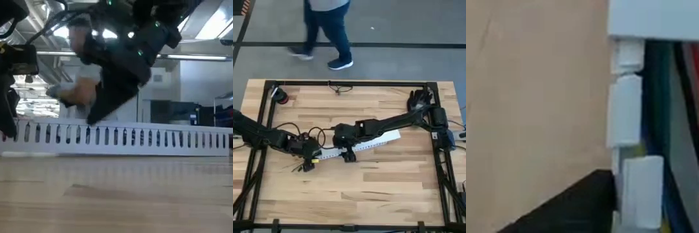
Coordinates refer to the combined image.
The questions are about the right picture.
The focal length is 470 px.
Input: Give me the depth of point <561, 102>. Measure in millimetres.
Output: Around 148 mm.
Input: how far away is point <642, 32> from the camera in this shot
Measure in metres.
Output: It's about 0.089 m away.
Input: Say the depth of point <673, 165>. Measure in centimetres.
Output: 13.4 cm.
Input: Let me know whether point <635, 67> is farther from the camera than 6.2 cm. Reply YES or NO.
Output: YES
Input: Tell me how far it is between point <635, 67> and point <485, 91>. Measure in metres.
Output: They're about 0.071 m apart.
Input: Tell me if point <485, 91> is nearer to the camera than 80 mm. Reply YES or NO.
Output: NO
